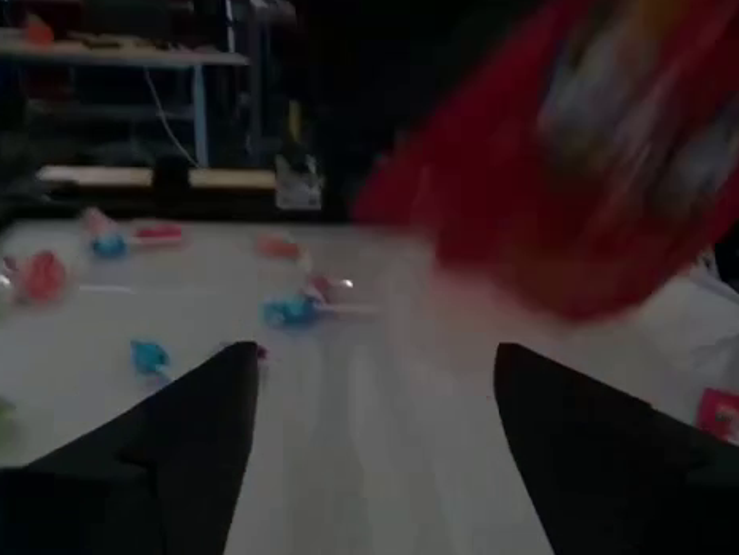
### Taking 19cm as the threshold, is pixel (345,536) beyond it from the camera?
Yep

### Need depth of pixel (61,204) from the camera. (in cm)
~53.2cm

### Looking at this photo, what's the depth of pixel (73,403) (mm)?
~310mm

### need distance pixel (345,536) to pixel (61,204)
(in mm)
~473mm

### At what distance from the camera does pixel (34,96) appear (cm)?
~290.4cm

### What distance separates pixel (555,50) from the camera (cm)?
~10.0cm

